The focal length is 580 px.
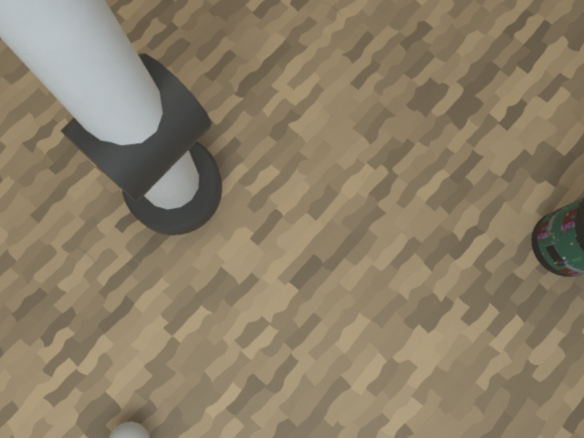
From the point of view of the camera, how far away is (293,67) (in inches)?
25.55

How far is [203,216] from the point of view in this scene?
57.8 cm

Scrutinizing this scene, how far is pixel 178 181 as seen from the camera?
50.6 cm

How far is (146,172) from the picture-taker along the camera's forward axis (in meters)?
0.41

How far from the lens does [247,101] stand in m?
0.64

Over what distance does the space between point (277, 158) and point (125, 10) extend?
24.9cm

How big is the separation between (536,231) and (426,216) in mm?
110

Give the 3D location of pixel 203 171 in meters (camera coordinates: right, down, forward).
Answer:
(-0.089, -0.049, 0.584)

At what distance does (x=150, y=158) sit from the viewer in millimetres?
412

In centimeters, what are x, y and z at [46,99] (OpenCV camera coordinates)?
(-27.3, -13.2, 63.1)

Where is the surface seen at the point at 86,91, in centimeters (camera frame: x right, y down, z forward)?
(-12.2, -7.5, 33.7)

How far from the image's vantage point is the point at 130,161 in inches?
15.90

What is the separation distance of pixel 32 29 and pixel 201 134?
0.568 ft

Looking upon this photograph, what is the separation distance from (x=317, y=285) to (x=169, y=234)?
0.532 feet

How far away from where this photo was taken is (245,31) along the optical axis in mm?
656

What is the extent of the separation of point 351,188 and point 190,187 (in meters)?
0.18

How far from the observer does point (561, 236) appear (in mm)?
555
